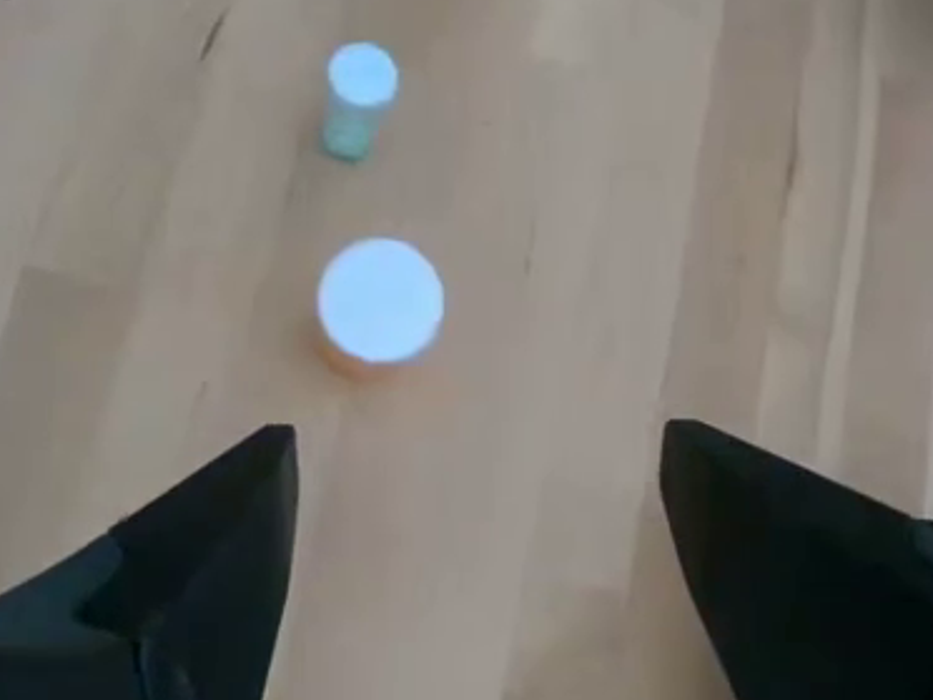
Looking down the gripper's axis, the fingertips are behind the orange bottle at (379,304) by 0.179 meters.
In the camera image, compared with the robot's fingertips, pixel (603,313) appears higher.
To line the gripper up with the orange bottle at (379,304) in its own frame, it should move 0.020 meters left and 0.040 meters down.
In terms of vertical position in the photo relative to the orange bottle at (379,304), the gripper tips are further down.
